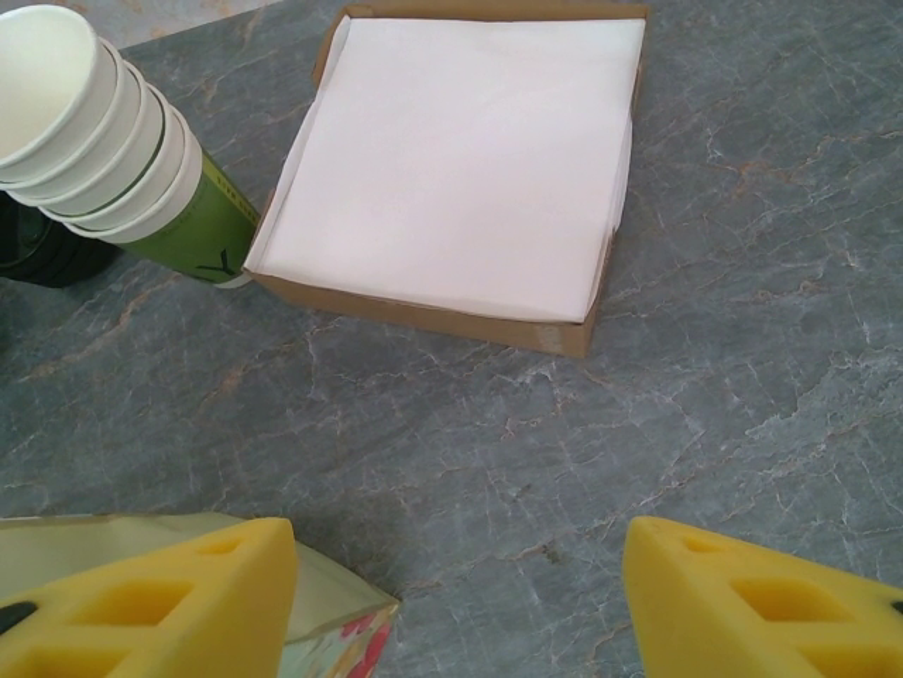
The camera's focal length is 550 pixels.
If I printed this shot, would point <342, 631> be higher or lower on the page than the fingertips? Lower
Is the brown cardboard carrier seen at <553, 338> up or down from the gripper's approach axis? Down
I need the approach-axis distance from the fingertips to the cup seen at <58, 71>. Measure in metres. 0.22 metres
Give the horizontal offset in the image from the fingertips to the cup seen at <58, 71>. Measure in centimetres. Left: 19 centimetres
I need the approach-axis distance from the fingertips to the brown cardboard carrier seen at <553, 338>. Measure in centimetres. 20 centimetres
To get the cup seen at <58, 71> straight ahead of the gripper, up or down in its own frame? Up
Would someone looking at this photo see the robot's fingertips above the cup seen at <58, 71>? No
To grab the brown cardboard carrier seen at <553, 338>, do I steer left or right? Right
